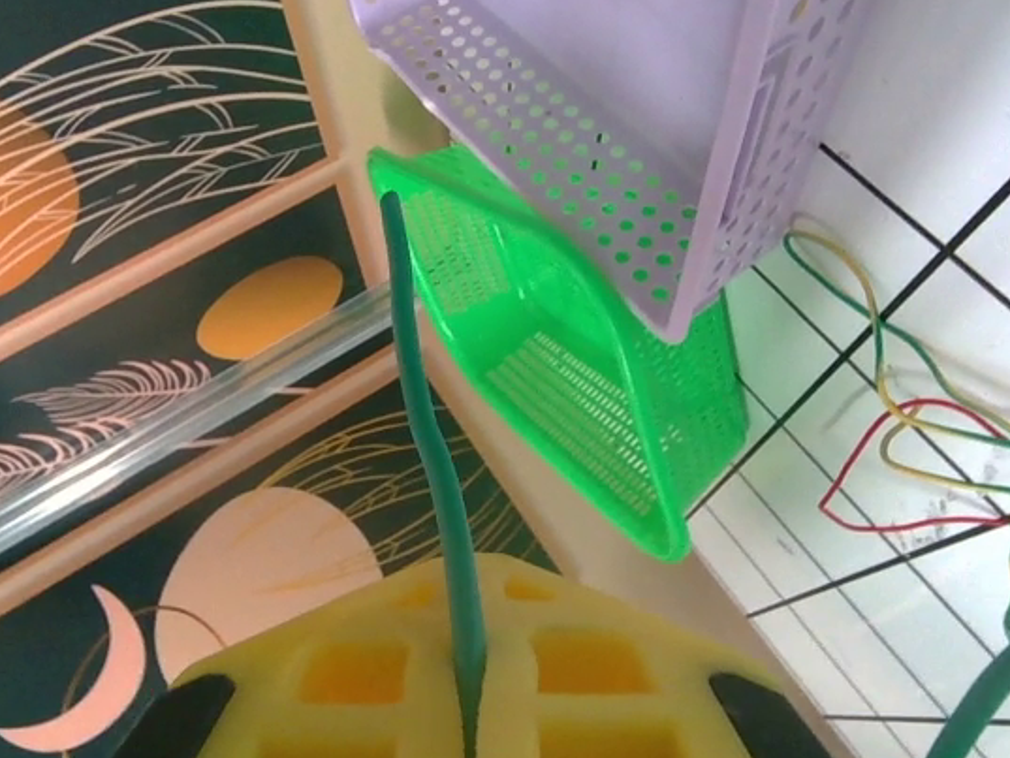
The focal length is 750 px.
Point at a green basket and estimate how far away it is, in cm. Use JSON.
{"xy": [636, 416], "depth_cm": 40.4}
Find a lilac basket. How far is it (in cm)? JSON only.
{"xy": [636, 53], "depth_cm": 39.7}
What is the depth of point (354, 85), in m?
0.663
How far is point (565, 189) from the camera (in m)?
0.419
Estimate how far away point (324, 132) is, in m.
0.687
